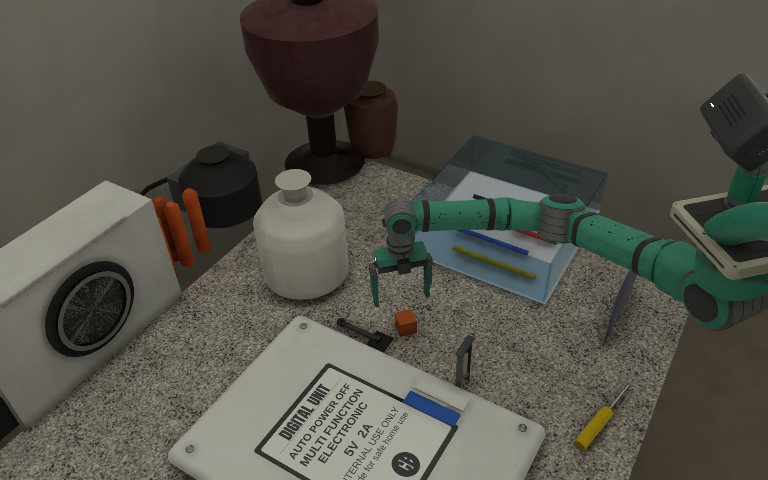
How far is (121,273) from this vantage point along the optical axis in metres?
1.752

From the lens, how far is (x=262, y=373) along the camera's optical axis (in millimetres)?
1718

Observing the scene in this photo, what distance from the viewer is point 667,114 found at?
2.853 meters

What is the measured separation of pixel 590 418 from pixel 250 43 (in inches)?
57.16

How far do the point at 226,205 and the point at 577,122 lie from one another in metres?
1.733

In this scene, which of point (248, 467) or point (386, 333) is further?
point (386, 333)

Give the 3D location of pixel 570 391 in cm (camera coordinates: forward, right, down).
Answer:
(170.1, 47.3, 38.5)

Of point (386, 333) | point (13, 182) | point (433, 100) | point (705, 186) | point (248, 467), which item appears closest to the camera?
point (248, 467)

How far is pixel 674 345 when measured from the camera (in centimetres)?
180.4

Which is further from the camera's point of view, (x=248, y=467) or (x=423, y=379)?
(x=423, y=379)

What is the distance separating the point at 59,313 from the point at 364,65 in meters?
1.150

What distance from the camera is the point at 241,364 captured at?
180.0 cm

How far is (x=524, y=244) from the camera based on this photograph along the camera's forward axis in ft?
6.960

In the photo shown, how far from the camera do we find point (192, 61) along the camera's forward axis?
2.534 meters

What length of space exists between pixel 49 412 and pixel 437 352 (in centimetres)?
100.9

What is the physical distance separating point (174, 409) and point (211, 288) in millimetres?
433

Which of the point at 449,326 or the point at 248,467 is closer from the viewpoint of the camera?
the point at 248,467

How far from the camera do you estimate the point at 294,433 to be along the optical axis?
1.578 meters

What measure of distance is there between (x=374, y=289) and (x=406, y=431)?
1.212ft

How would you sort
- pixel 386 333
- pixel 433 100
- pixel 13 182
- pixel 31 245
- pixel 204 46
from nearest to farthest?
pixel 31 245
pixel 386 333
pixel 13 182
pixel 204 46
pixel 433 100

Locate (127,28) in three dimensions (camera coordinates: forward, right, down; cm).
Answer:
(223.7, -85.6, -70.6)

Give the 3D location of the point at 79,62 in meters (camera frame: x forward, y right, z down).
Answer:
(2.124, -0.965, -0.563)

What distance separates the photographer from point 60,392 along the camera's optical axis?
1717mm
